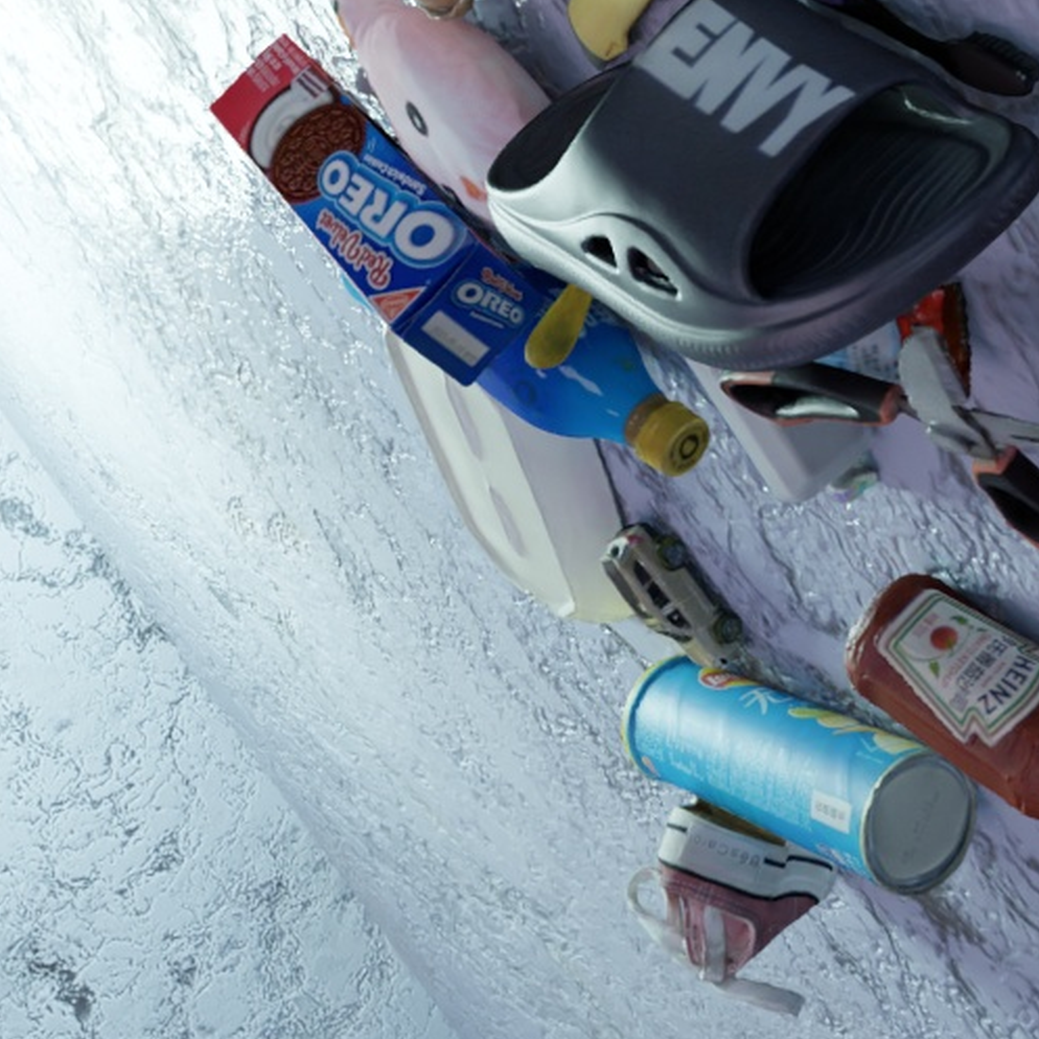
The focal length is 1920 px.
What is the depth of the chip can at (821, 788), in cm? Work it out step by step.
Opposite edges: (627, 699), (969, 842)
Actual size across the view: about 18.7 cm
Size in the image = sqrt((969 - 627)^2 + (842 - 699)^2) = 371 px
Depth = focal length * actual size / size in the image = 1920 * 18.7 / 371 = 96.8 cm
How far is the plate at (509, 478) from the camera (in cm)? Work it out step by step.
Opposite edges: (390, 335), (631, 616)
Actual size across the view: about 20.5 cm
Size in the image = sqrt((631 - 390)^2 + (616 - 335)^2) = 370 px
Depth = focal length * actual size / size in the image = 1920 * 20.5 / 370 = 106.4 cm
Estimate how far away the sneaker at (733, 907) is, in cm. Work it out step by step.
Opposite edges: (633, 912), (799, 994)
Actual size across the view: about 10.0 cm
Size in the image = sqrt((799 - 633)^2 + (994 - 912)^2) = 185 px
Depth = focal length * actual size / size in the image = 1920 * 10.0 / 185 = 103.8 cm
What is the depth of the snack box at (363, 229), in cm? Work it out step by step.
Opposite edges: (233, 82), (519, 350)
Actual size across the view: about 17.8 cm
Size in the image = sqrt((519 - 233)^2 + (350 - 82)^2) = 392 px
Depth = focal length * actual size / size in the image = 1920 * 17.8 / 392 = 87.2 cm
